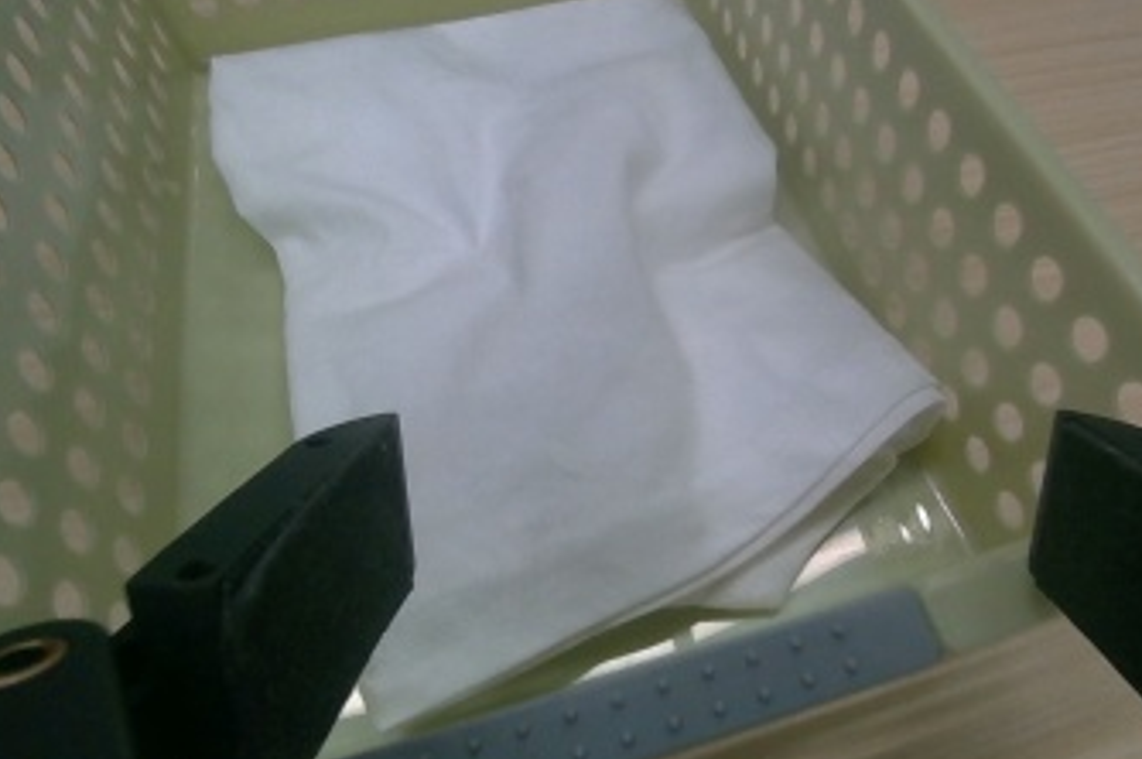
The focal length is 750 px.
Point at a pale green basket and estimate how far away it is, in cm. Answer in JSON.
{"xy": [104, 405], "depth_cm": 16.9}
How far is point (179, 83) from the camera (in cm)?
26.0
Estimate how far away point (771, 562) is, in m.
0.175
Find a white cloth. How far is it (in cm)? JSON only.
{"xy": [504, 176], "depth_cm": 22.0}
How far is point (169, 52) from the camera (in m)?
0.257
